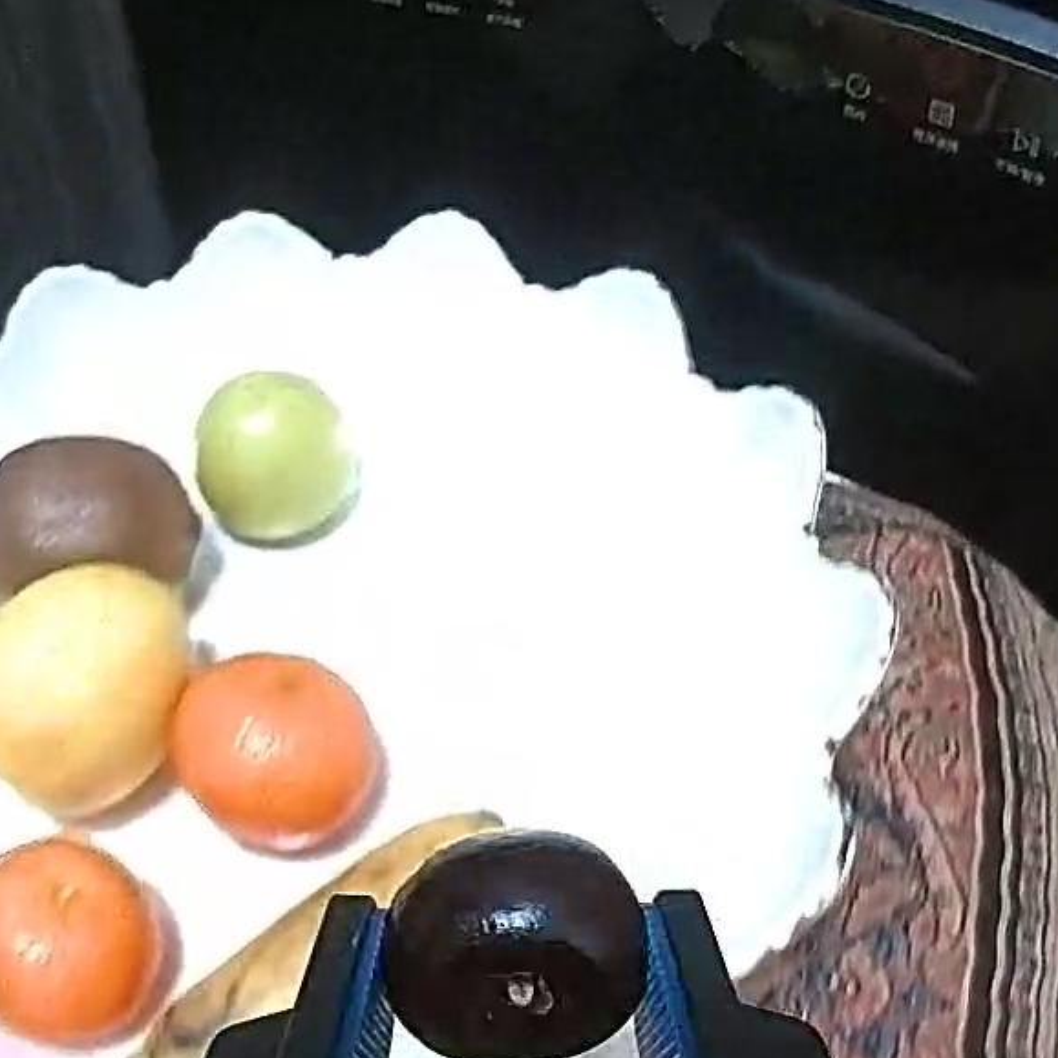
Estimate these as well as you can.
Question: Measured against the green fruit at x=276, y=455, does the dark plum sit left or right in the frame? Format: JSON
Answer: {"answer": "right"}

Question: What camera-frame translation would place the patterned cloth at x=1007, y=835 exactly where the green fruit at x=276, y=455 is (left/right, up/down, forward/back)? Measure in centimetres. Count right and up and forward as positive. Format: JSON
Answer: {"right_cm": -19.2, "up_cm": 10.1, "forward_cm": 3.8}

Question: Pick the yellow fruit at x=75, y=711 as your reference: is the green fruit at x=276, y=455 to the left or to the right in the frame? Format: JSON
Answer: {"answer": "right"}

